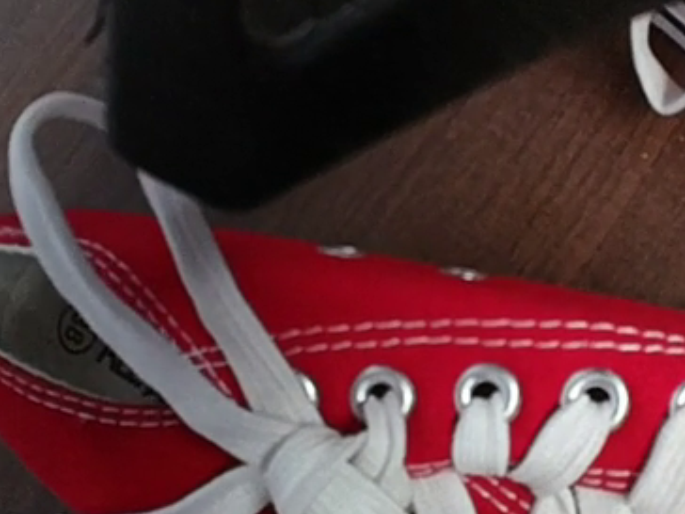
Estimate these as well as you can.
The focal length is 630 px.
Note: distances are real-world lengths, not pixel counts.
- Q: distance between pixel 616,251 and pixel 589,55?
- Approximately 0.053 m.
- Q: distance between pixel 369,458 and pixel 53,460?
- Approximately 0.059 m.
- Q: distance between pixel 14,290 and pixel 151,121?
- Approximately 0.074 m.
- Where along the depth axis is pixel 14,290, counting from the camera?
- Approximately 0.106 m.
- Which sits further from the lens, pixel 616,251 or pixel 151,121?
- Pixel 616,251.
- please estimate depth for pixel 369,458
- Approximately 0.086 m.
